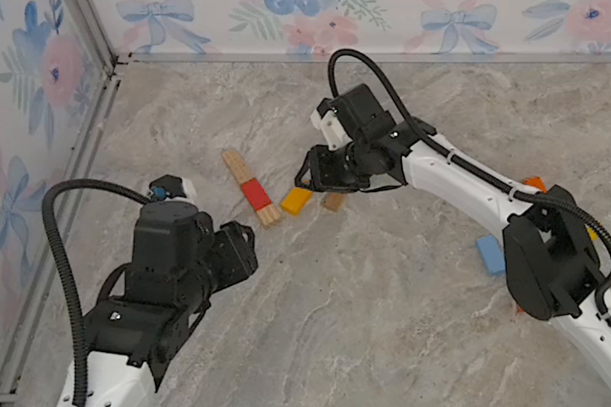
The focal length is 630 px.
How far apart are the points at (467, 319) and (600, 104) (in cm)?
49.8
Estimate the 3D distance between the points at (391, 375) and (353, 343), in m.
0.07
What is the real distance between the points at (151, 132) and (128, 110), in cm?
7.7
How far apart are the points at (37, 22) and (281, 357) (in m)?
0.67
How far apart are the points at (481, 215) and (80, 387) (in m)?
0.43
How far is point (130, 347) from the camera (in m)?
0.56
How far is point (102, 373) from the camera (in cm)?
52.8
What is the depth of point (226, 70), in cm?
121.7
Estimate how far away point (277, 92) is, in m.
1.18
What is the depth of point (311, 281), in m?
0.94
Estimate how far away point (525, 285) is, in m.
0.68
